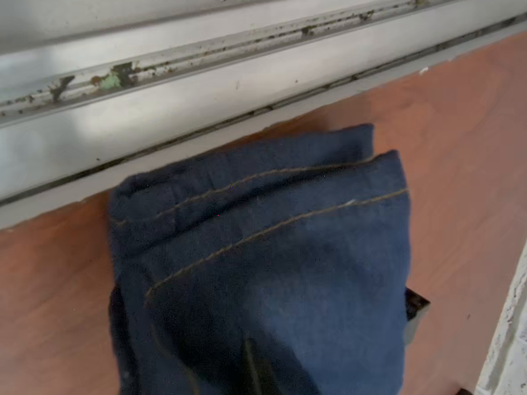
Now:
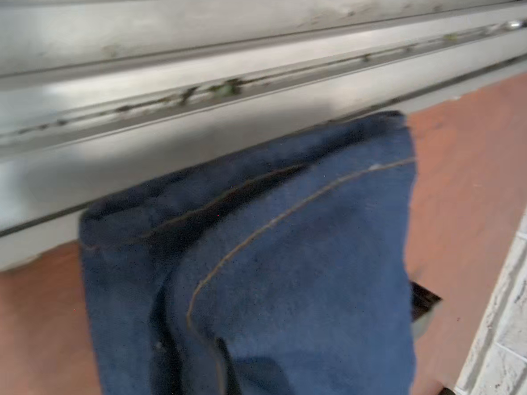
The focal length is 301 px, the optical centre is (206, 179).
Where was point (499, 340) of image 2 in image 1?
[522, 335]
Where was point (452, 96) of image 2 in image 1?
[422, 67]
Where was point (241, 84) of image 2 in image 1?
[132, 72]
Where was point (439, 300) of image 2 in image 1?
[427, 303]
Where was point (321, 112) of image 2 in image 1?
[248, 98]
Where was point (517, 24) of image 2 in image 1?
out of view
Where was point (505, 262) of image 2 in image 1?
[523, 250]
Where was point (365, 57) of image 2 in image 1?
[305, 30]
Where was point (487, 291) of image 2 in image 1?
[503, 283]
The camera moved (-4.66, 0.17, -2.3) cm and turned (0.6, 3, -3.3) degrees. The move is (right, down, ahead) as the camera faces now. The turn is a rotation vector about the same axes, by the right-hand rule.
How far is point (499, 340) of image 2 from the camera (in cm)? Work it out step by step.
Match in image 1: (522, 335)
Lens distortion: small, but non-square pixels can throw off triangulation
Estimated depth ≈ 46.7 cm
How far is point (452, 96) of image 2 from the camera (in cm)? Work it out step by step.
Match in image 1: (422, 67)
Lens distortion: small, but non-square pixels can throw off triangulation
Estimated depth ≈ 19.5 cm
